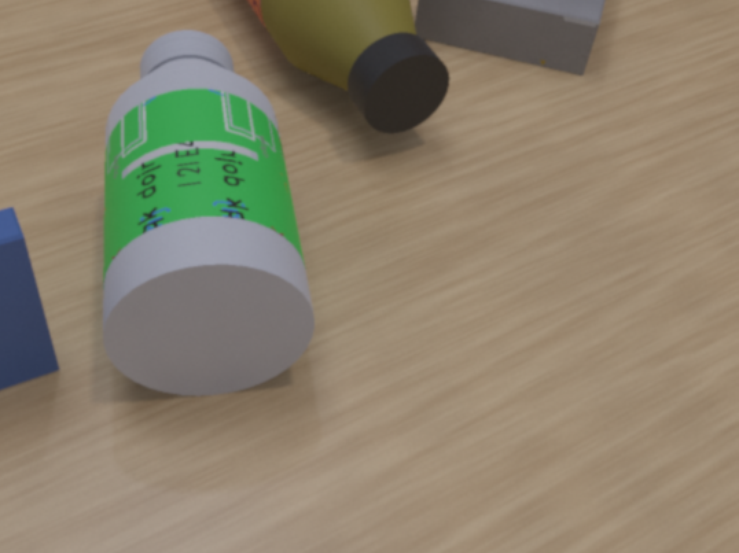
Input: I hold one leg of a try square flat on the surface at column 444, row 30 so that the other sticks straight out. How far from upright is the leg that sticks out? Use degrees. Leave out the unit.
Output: 90
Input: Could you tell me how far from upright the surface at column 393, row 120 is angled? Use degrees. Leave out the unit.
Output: 0
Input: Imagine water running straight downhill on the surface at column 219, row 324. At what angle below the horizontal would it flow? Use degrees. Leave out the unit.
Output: 90
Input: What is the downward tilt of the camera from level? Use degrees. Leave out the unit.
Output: 48
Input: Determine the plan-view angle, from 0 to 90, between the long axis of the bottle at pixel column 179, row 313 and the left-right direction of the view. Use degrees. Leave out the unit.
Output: 79
